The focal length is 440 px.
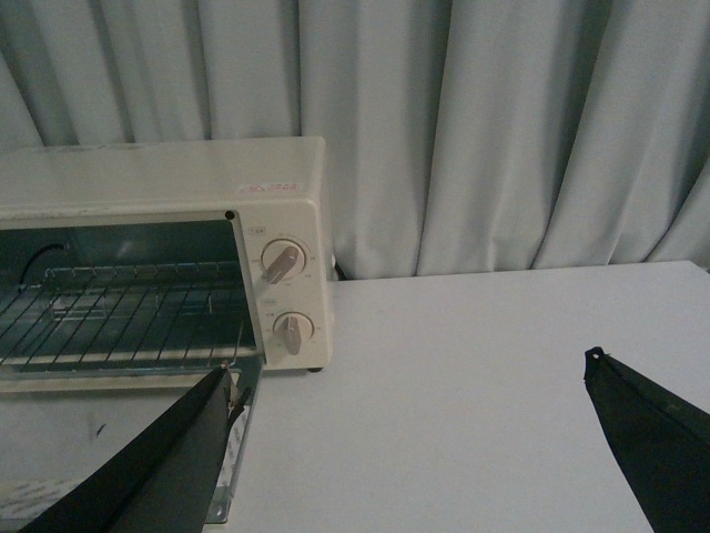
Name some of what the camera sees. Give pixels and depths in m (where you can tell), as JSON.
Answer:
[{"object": "oven", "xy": [168, 184]}, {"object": "table", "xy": [488, 366], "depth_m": 0.470}]

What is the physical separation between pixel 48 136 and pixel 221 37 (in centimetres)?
25.1

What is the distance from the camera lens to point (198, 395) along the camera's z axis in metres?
0.087

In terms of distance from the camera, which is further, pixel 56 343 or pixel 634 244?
pixel 634 244

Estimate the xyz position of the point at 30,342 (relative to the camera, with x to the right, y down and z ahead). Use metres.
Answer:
(-0.338, 0.074, 0.454)

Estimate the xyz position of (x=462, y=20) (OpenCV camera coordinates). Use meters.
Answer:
(0.106, -0.249, 0.435)

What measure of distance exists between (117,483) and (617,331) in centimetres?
57.8

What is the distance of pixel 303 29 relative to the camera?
440mm

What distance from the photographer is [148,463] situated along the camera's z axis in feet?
0.230

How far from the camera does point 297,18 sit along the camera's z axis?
44.4 cm

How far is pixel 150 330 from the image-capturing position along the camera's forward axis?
458 millimetres

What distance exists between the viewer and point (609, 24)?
452 millimetres

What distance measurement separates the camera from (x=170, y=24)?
44.0cm

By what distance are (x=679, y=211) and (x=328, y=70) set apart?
0.506 meters

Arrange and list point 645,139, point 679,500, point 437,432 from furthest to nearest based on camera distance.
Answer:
point 645,139, point 437,432, point 679,500

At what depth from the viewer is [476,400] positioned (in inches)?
16.89

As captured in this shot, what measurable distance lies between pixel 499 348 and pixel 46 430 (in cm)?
45.5
